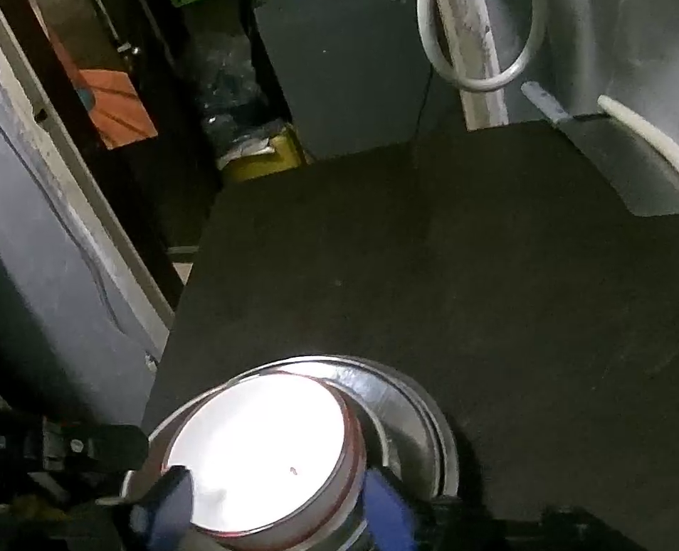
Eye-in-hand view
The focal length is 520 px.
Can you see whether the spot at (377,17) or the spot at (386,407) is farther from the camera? The spot at (377,17)
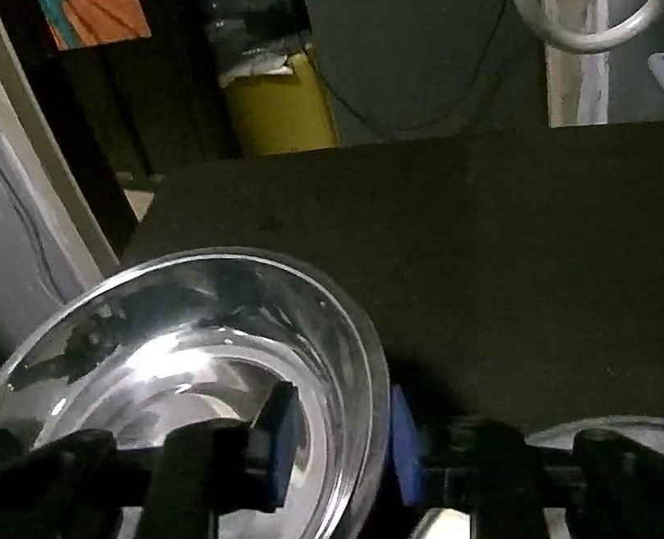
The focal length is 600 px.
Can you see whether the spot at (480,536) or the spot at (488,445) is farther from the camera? The spot at (488,445)
